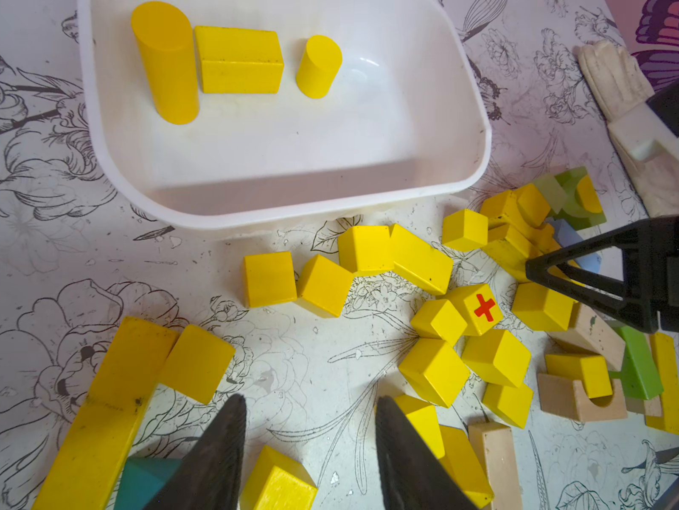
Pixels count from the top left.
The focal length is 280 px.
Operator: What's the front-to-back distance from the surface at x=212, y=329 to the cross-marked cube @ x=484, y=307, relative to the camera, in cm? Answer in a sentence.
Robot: It's 5.1 cm deeper.
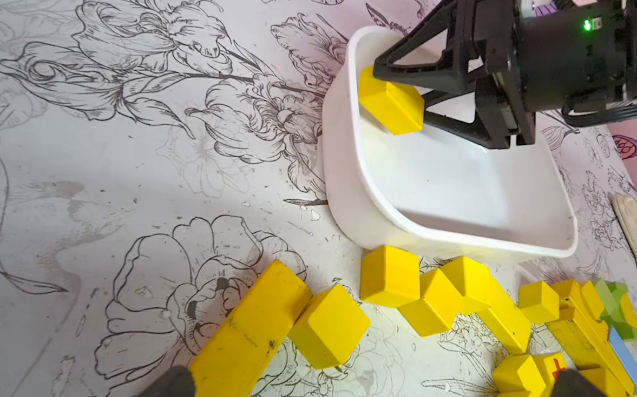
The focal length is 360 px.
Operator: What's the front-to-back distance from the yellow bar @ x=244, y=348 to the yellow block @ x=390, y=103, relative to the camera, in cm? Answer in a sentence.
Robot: It's 9.7 cm deeper.
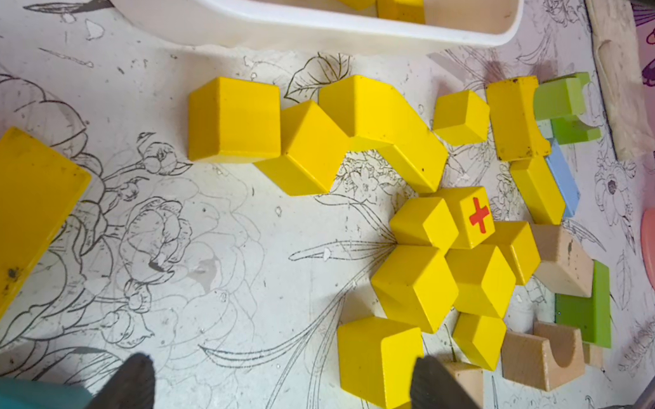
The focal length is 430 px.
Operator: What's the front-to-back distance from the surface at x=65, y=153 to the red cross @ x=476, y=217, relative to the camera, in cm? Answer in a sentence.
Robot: It's 12.1 cm deeper.
